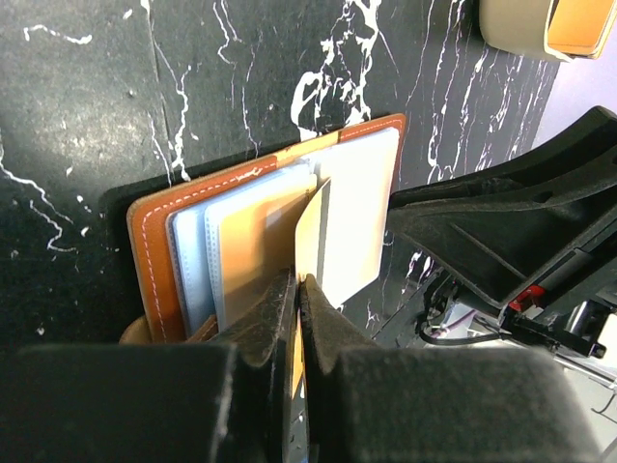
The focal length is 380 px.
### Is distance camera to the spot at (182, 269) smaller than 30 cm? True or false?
true

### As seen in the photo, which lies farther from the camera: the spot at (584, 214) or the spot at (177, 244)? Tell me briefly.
My answer is the spot at (584, 214).

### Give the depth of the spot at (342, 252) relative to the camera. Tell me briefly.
I'd estimate 18.9 cm.

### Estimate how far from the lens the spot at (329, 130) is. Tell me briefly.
16.7 cm or so.

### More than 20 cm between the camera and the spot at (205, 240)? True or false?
false

